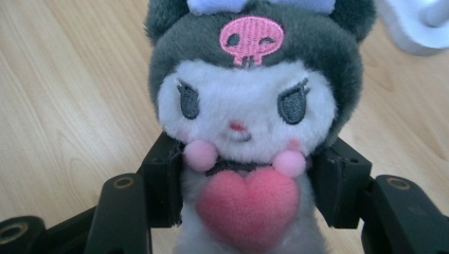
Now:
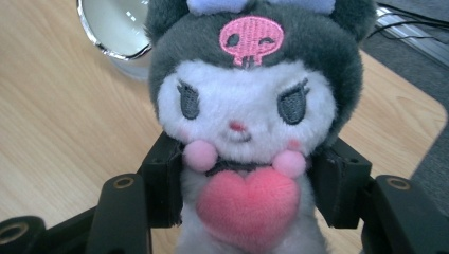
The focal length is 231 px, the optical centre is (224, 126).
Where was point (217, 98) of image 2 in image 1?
moved
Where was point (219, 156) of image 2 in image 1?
moved
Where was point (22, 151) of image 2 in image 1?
[93, 43]
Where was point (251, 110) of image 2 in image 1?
moved
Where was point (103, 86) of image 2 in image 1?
out of view
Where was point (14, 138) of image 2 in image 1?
[85, 22]
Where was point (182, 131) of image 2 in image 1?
moved
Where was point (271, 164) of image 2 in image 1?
moved
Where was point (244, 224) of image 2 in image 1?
moved
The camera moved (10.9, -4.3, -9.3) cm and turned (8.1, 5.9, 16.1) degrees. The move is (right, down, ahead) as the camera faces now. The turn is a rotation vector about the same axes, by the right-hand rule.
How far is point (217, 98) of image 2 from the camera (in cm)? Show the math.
Same point in image 1: it moved, so can't triangulate
Depth ≈ 6.4 cm
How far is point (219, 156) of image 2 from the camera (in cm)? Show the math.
Same point in image 1: it moved, so can't triangulate
Depth ≈ 7.2 cm
